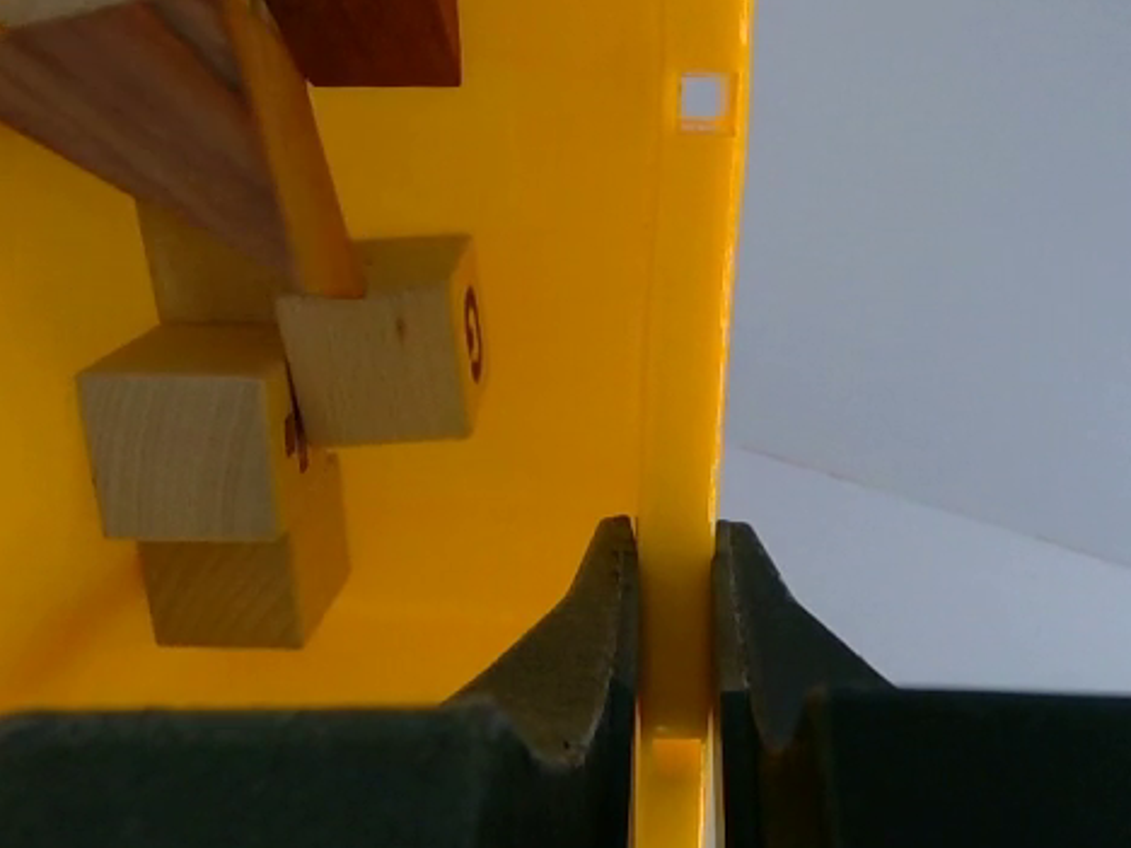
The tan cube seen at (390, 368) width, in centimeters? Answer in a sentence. Side to side, the width of the tan cube seen at (390, 368) is about 3.6 cm.
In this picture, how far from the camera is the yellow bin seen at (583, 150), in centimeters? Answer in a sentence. The camera sees the yellow bin seen at (583, 150) at a depth of 18.8 cm.
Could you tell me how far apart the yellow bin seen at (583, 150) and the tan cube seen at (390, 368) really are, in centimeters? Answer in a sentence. The direct distance between the yellow bin seen at (583, 150) and the tan cube seen at (390, 368) works out to 5.7 cm.
